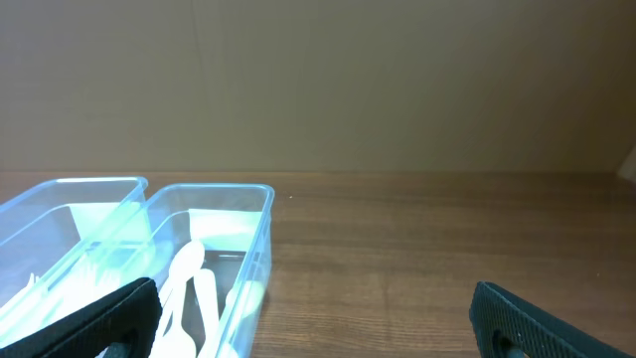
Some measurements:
Estimate how much forward motion is left before the fingertips draw even with the container @ column 67, row 209. Answer: 27.0 centimetres.
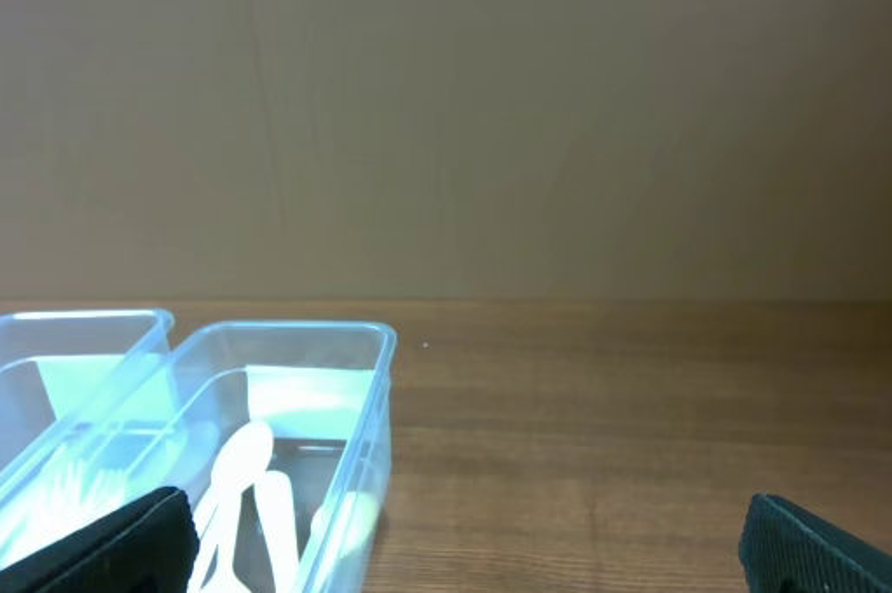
Estimate how much forward motion is left before the fingertips draw even with the container @ column 9, row 382. Answer: 25.7 centimetres.
